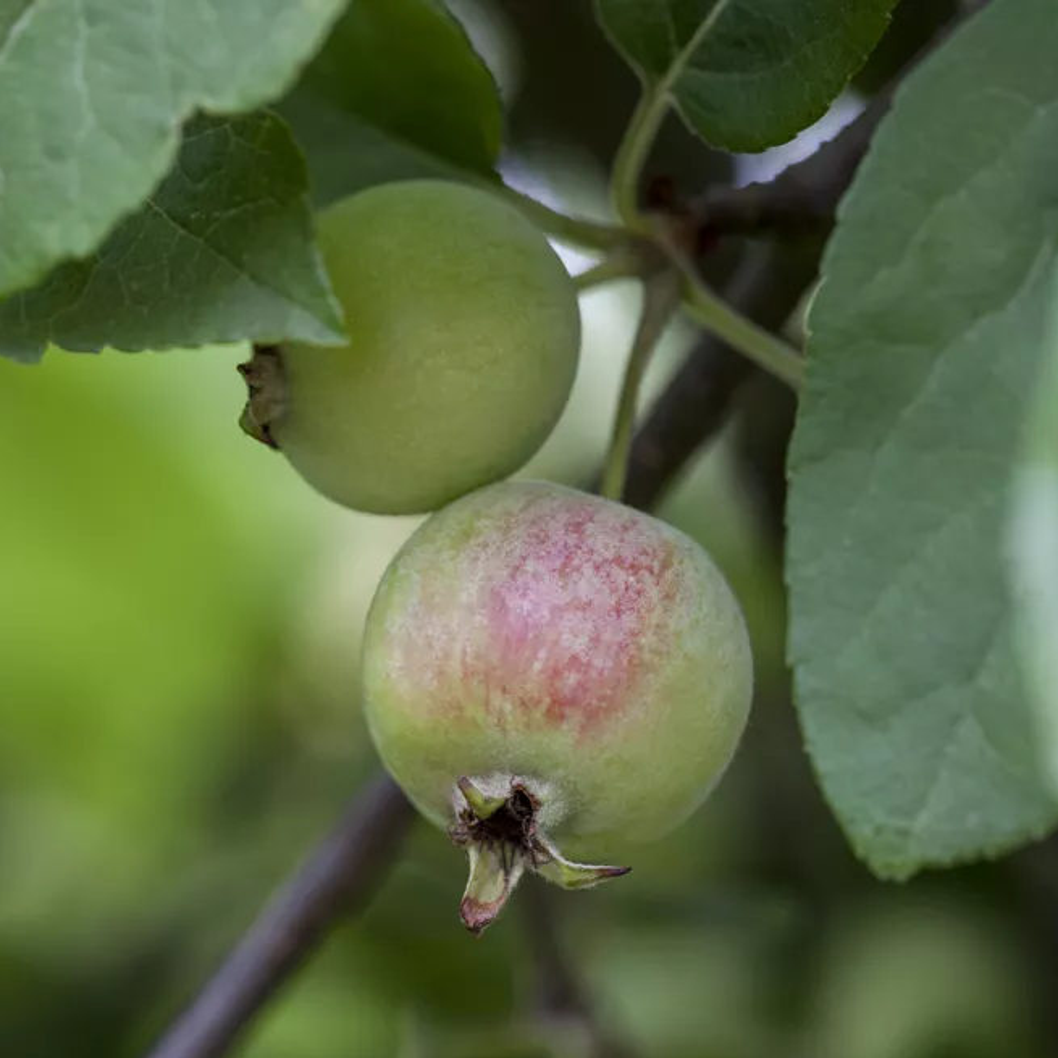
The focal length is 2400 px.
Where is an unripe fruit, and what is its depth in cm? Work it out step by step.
Pixel: (551, 680)
Endpoints: (480, 929), (561, 487)
Size in pixels = √((561 − 480)² + (929 − 487)²) = 449 px
Physical size ≈ 3.6 cm
Distance from the camera = focal length × physical size / size in pixels = 2400 × 3.6 / 449 = 19.2 cm
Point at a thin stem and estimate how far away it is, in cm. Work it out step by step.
Pixel: (635, 375)
Endpoints: (606, 496), (666, 272)
Size in pixels = √((666 − 606)² + (496 − 272)²) = 232 px
Physical size ≈ 2.2 cm
Distance from the camera = focal length × physical size / size in pixels = 2400 × 2.2 / 232 = 22.8 cm
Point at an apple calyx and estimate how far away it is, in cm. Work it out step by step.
Pixel: (509, 850)
Endpoints: (456, 811), (590, 887)
Size in pixels = √((590 − 456)² + (887 − 811)²) = 154 px
Physical size ≈ 1.3 cm
Distance from the camera = focal length × physical size / size in pixels = 2400 × 1.3 / 154 = 20.3 cm
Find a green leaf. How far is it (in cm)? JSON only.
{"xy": [189, 260], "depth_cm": 18.6}
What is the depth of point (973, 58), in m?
0.186
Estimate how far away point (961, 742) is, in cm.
18.1
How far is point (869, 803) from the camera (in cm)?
18.2
